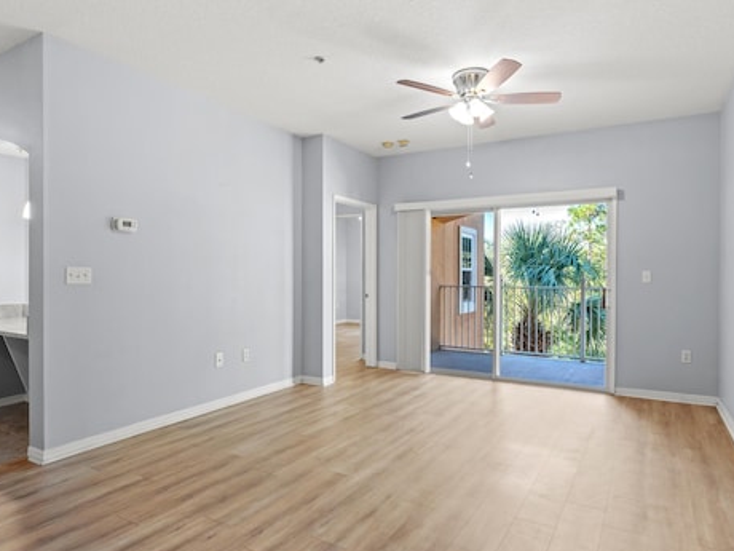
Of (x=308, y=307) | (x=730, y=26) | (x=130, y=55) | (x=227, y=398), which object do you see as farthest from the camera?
(x=308, y=307)

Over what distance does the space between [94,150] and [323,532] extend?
2951 millimetres

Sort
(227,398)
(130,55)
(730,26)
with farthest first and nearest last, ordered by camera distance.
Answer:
(227,398) → (130,55) → (730,26)

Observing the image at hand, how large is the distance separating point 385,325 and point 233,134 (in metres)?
3.02

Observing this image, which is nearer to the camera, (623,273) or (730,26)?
(730,26)

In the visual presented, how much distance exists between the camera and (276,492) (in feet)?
8.92

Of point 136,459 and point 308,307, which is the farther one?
point 308,307

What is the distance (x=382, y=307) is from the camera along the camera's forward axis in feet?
20.8

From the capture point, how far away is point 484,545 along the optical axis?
2.16m

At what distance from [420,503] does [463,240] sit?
5.67m

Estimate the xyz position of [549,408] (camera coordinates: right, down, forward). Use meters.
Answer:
(1.70, 1.23, 4.36)

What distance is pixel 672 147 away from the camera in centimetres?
459

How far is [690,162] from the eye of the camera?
4498 mm

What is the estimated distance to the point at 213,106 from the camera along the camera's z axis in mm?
4375

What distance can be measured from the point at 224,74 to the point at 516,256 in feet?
15.5

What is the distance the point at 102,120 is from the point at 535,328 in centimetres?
580

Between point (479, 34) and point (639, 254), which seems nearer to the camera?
point (479, 34)

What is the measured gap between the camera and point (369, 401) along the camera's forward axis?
4650 mm

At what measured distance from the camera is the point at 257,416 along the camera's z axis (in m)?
4.18

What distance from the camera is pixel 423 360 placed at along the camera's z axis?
6.00 m

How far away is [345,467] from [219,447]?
97 centimetres

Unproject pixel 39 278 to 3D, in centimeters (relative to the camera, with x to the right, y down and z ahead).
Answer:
(-212, 2, 318)

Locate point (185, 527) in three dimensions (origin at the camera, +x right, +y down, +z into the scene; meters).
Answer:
(-0.88, 1.23, 2.36)
